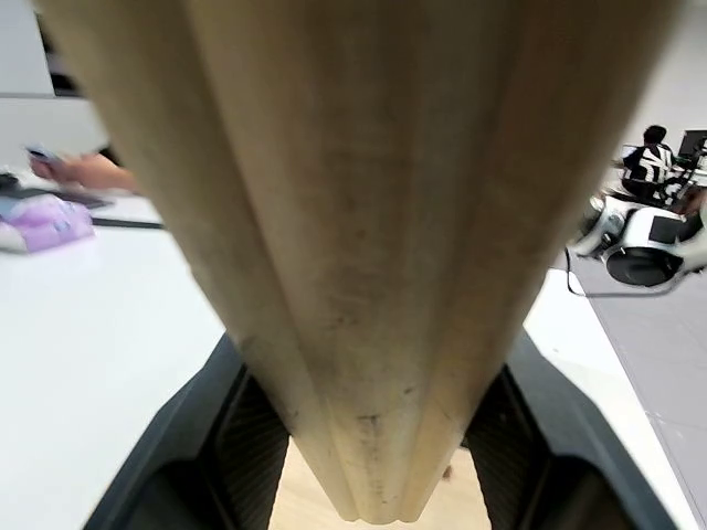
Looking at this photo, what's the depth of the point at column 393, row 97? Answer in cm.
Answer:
about 3.3 cm
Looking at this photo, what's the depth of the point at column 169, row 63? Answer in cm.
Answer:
about 3.2 cm
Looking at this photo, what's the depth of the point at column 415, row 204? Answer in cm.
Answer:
about 3.9 cm
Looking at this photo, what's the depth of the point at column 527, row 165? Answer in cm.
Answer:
about 3.7 cm
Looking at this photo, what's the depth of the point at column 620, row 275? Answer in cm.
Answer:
about 39.0 cm
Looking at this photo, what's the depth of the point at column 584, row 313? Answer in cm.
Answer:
about 53.0 cm
